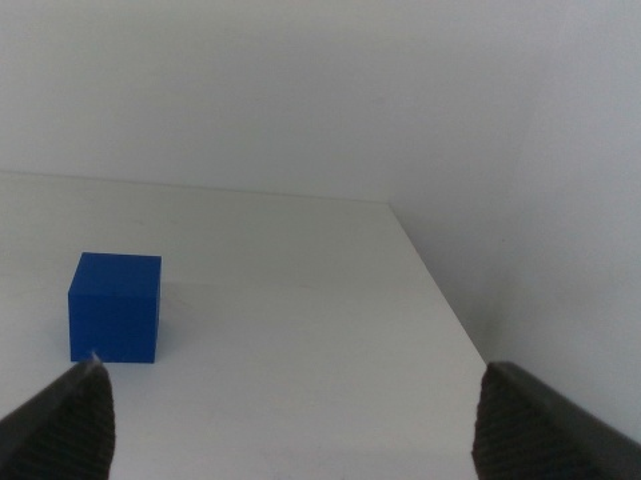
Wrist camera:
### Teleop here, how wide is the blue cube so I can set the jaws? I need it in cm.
About 5.3 centimeters

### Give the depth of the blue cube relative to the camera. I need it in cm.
About 36.3 centimeters

